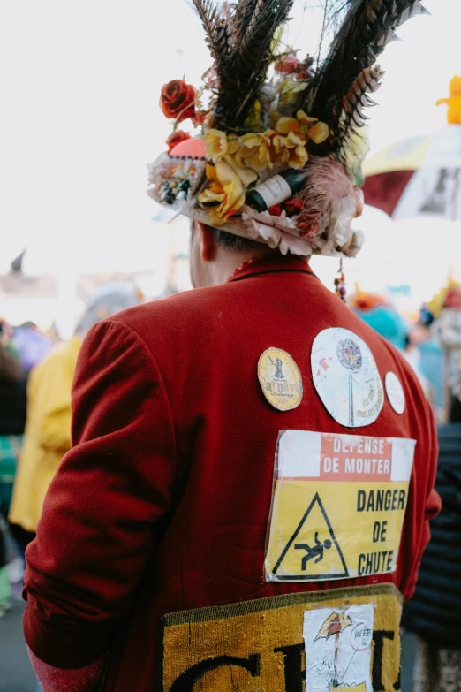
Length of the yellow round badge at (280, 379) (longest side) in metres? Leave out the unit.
0.07

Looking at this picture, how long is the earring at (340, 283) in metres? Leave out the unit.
0.06

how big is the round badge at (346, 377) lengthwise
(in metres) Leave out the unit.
0.13

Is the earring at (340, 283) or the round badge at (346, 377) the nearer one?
round badge

